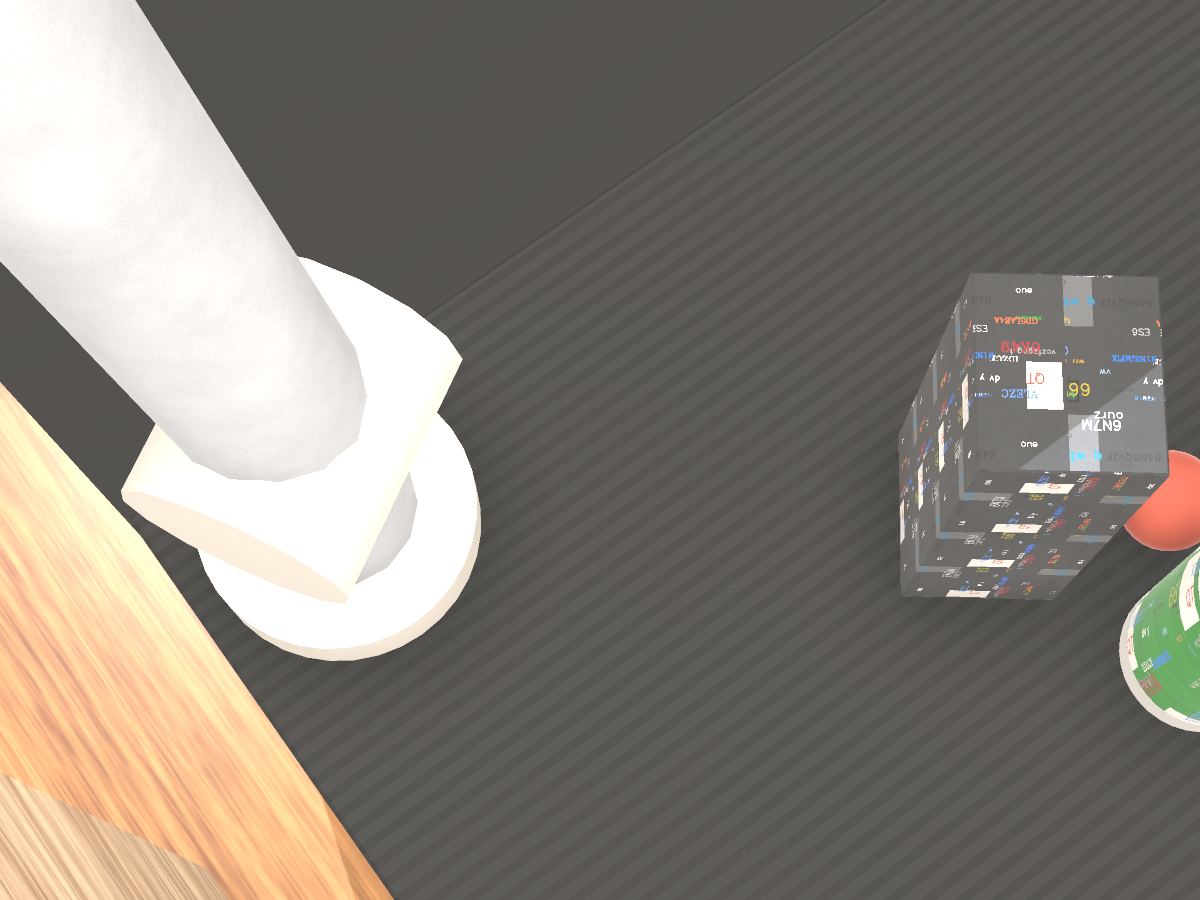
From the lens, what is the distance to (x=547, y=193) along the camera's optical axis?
1099mm

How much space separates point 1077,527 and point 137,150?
0.398 m

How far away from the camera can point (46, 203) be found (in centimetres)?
50.3

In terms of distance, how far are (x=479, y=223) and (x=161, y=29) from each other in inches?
13.97

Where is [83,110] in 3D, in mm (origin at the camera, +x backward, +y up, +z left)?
(-482, 80, 122)

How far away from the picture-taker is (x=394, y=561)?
84.9 centimetres

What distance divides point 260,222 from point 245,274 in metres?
0.018

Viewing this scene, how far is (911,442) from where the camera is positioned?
0.856 metres

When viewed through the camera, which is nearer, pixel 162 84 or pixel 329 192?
pixel 162 84

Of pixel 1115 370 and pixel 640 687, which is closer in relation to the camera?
pixel 1115 370

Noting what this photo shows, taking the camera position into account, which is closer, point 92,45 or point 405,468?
point 92,45

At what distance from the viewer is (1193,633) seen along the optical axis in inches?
30.18

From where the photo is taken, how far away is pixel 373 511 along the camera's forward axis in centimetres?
72.9

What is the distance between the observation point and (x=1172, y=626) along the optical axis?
0.788 meters

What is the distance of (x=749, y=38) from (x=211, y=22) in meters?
0.421

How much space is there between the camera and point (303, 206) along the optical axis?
92.3cm

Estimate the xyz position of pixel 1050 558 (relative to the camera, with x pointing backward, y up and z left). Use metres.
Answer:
(-0.806, -0.043, -0.177)

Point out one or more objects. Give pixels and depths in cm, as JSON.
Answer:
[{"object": "box", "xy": [1031, 434], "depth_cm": 69.5}]
